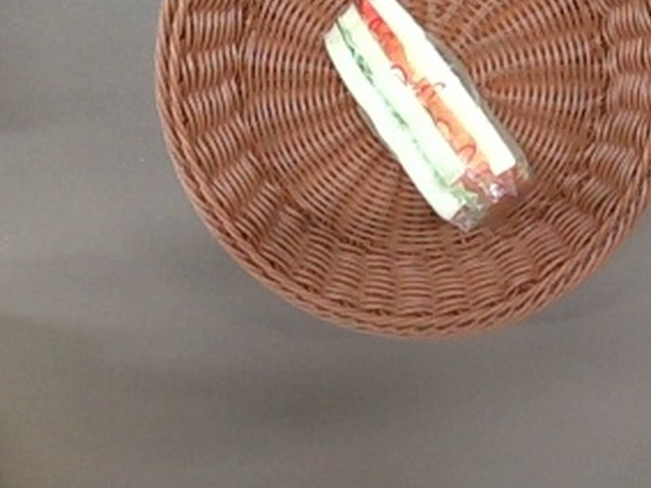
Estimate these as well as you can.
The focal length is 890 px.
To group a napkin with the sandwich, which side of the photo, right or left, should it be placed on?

Right.

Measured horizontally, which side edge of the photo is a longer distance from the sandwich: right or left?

Left.

